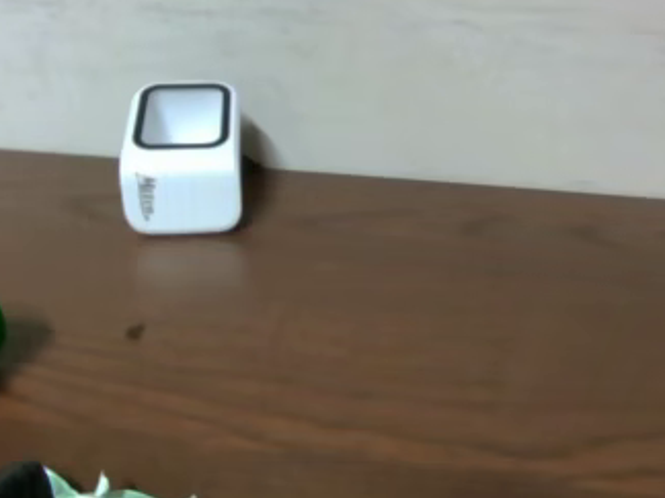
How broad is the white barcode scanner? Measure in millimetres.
Best guess: 88mm.
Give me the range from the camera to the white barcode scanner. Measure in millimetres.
488mm.
